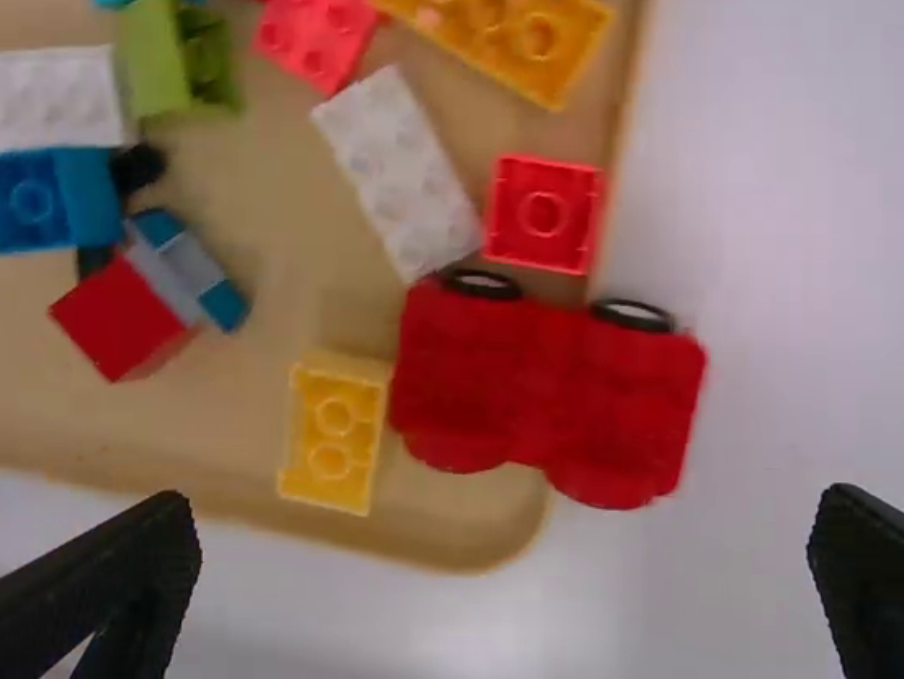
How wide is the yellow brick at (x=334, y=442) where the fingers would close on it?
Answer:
3.2cm
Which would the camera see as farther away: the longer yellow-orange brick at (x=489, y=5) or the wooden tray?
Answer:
the wooden tray
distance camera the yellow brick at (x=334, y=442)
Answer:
21.2cm
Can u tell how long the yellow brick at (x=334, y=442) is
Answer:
5.2cm
